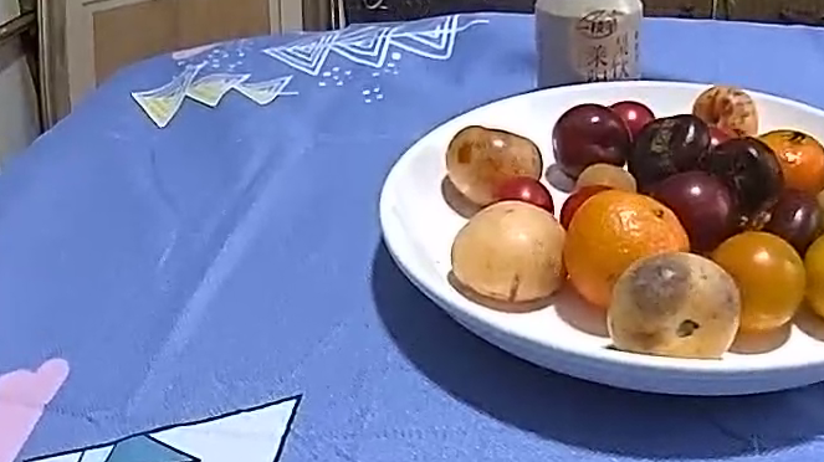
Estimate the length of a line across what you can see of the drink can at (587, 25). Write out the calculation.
Real span: about 6.1 cm
Edges: (536, 29), (640, 22)
Apparent span = sqrt((640 - 536)^2 + (29 - 22)^2) = 104 px
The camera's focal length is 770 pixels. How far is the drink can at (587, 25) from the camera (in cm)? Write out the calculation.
Distance = focal length * real span / apparent span = 770 * 6.1 / 104 = 45.2 cm
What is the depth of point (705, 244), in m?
0.300
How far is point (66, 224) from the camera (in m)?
0.387
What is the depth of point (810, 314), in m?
0.287
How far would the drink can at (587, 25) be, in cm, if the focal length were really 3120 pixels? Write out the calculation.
Distance = focal length * real span / apparent span = 3120 * 6.1 / 104 = 183.0 cm
